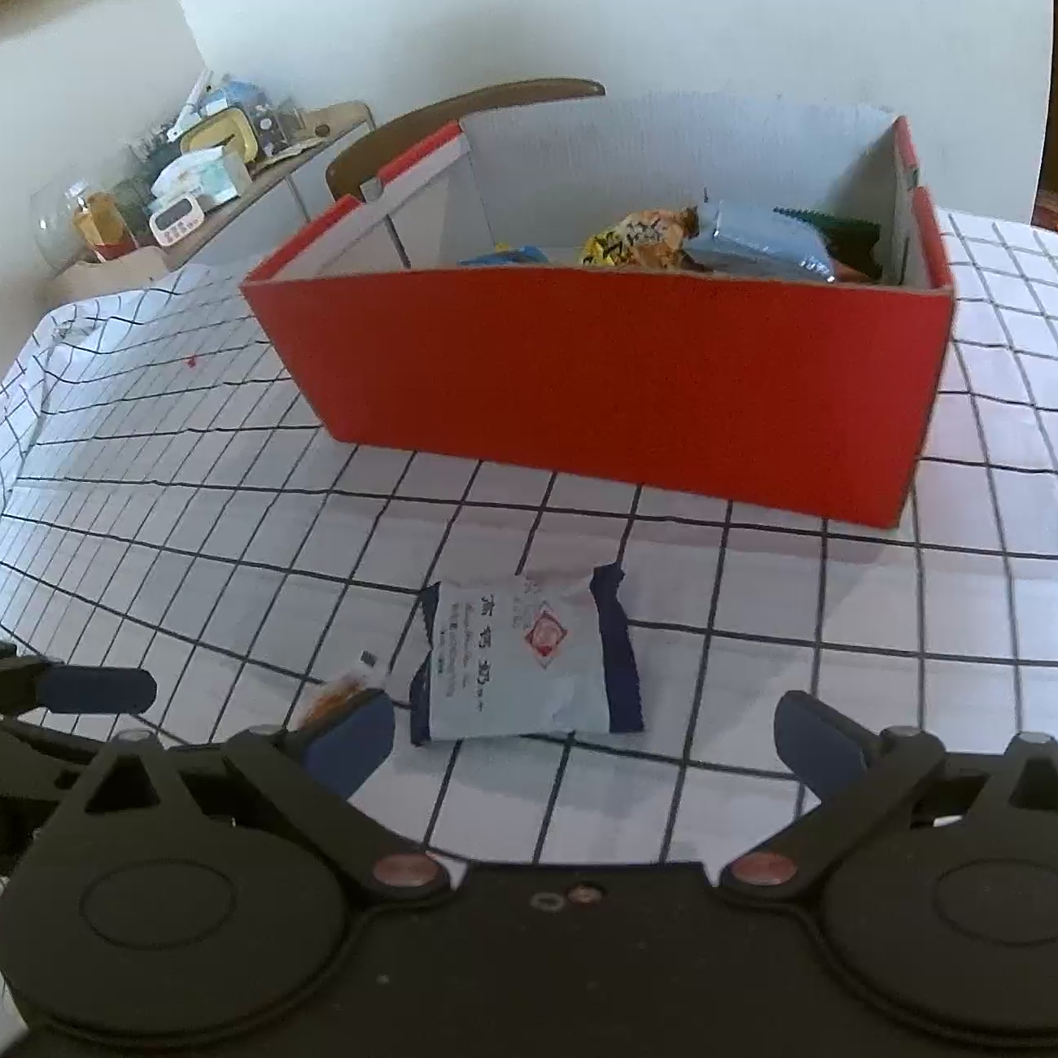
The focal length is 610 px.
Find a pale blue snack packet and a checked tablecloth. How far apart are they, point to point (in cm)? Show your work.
Pale blue snack packet: at (518, 658), depth ≈ 19.8 cm
Checked tablecloth: at (1007, 619), depth ≈ 18.6 cm
Difference across the image ≈ 18.0 cm
Depth difference = 19.8 − 18.6 = 1.2 cm
Straight-line distance = √(difference across the image² + depth difference²) = √(18.0² + 1.2²) = 18.0 cm
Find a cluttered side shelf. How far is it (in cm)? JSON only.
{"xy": [200, 180], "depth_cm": 64.1}
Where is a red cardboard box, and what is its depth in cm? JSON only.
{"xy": [623, 375], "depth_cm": 19.5}
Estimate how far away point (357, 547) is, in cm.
26.2
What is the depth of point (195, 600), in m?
0.264
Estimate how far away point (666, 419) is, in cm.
20.7
